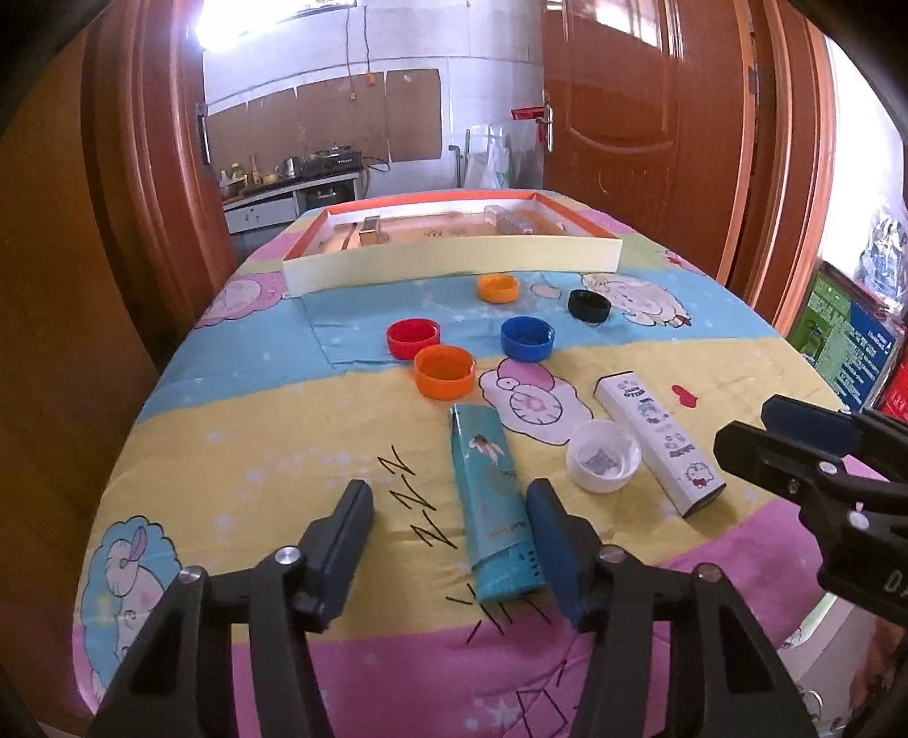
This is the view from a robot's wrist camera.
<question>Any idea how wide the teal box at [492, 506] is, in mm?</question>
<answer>21 mm</answer>
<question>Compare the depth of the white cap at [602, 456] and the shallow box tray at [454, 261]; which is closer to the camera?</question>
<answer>The white cap</answer>
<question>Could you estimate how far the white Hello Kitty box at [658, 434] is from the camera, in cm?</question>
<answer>13.1 cm</answer>
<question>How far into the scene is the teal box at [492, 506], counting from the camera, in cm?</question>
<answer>11.0 cm</answer>
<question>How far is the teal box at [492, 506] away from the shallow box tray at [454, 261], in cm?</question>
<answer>21.2 cm</answer>
